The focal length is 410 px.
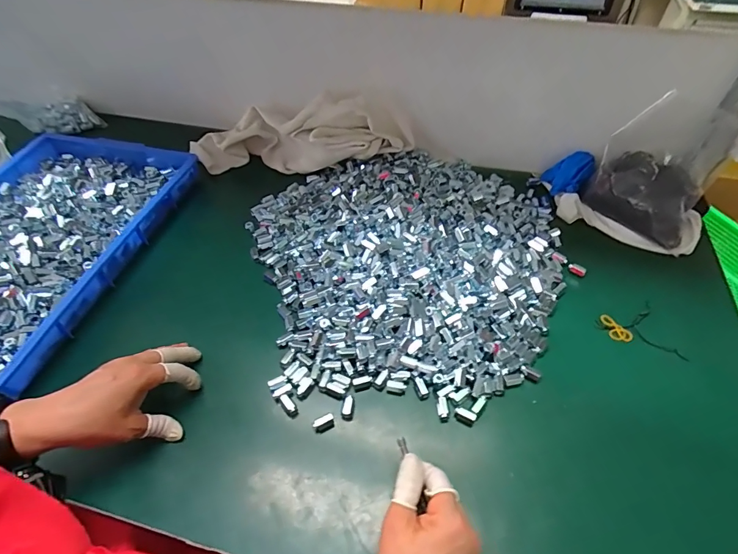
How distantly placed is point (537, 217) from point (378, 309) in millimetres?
298

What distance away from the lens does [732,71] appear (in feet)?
1.700

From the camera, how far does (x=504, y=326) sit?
484 millimetres

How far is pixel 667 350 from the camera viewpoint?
472 mm

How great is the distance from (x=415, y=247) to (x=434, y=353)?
141 mm

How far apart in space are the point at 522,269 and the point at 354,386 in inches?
10.60

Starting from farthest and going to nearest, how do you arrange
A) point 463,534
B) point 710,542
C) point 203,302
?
point 203,302 > point 710,542 > point 463,534

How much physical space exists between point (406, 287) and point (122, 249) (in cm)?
39.0

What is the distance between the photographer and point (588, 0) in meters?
1.815

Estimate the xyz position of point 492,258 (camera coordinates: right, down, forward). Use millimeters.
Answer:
(164, -25, 542)

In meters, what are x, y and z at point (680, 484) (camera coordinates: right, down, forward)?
(0.301, 0.200, 0.395)

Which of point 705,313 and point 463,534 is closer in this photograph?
point 463,534

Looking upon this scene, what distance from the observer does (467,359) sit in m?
0.455

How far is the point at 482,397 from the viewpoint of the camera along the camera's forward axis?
17.13 inches

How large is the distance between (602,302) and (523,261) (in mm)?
107

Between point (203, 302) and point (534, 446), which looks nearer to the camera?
point (534, 446)

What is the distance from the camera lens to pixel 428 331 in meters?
0.476

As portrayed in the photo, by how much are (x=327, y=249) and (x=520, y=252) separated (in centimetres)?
26.2

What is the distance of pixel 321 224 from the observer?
579 millimetres

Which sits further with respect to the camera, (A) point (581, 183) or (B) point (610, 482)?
(A) point (581, 183)

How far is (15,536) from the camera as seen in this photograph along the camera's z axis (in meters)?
0.224

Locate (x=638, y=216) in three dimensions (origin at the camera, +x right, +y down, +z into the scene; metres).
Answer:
(0.379, -0.085, 0.575)

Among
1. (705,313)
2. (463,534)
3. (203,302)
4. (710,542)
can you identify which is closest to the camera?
(463,534)
